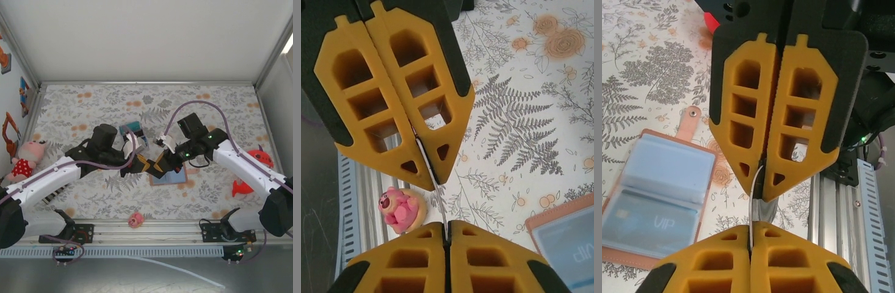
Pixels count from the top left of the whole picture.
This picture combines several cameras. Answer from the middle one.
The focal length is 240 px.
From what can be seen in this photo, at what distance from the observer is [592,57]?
0.907 feet

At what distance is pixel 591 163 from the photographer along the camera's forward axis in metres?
0.24

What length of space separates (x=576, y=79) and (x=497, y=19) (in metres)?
0.16

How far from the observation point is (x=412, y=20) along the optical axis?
0.243ft

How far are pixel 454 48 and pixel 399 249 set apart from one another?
2.57 inches

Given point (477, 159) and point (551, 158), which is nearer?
point (551, 158)

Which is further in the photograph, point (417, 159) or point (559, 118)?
point (559, 118)

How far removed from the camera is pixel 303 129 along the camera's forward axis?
1.677 ft

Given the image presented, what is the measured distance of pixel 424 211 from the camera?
1.000 feet

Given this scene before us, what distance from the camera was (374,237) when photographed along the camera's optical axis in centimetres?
34.0

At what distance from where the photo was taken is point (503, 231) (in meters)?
0.26

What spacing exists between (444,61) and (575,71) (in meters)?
0.26

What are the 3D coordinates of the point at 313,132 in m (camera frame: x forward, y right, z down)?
(0.490, -0.275, -0.028)

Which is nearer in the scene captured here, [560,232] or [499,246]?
[499,246]

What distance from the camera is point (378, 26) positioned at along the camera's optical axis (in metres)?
0.07

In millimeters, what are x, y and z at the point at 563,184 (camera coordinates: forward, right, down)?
(250, 121, 40)
